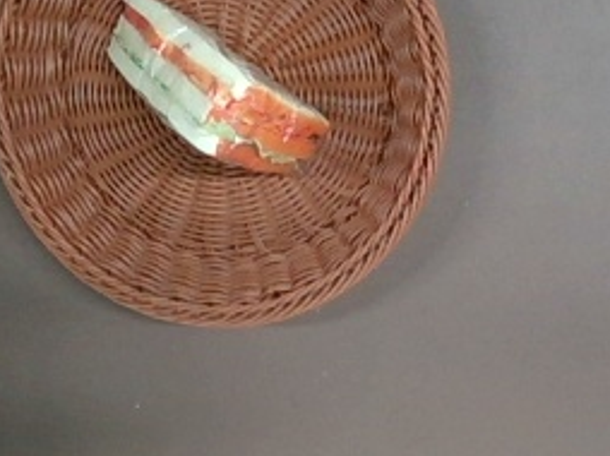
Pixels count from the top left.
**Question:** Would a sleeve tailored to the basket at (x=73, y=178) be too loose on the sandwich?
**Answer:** yes

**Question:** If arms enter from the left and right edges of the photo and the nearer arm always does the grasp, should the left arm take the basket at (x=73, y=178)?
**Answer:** yes

